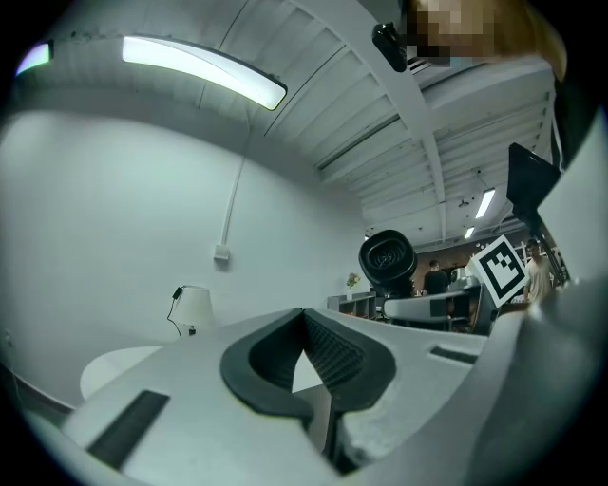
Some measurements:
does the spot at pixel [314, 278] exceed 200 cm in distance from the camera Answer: no
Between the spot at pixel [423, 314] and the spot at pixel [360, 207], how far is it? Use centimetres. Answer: 236.1 cm
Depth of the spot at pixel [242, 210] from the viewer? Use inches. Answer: 38.8 in
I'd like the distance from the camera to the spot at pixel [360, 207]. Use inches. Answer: 88.5 in
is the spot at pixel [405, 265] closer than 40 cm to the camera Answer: yes
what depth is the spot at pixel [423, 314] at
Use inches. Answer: 4.8 in
